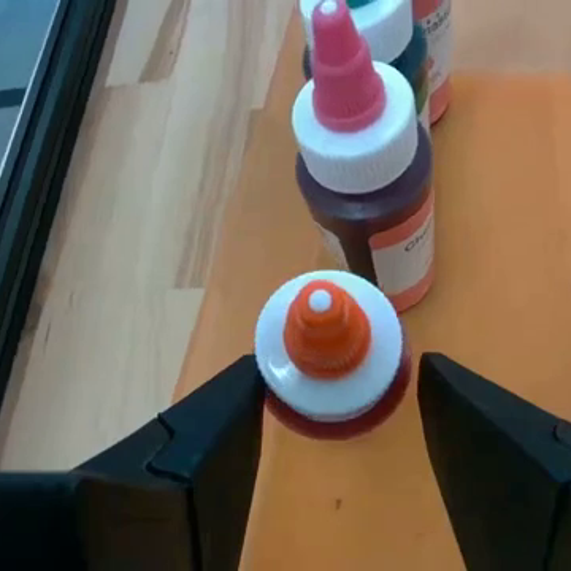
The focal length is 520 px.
| the pink-tipped bottle at (x=364, y=167) up/down offset (gripper frame) (centimetres; count down as positive) | -4.1 |
| wrist-cam TCP alignment to the orange-tipped bottle at (x=332, y=346) (centimetres; count left and down as positive) | [+0.4, -1.8] |
| the white cap at (x=324, y=398) lateral displacement from the jaws (centimetres; positive means left) | +0.6 |
| the pink-tipped bottle at (x=364, y=167) side-to-side offset from the jaws (centimetres; use signs: + is left) | -0.5 |
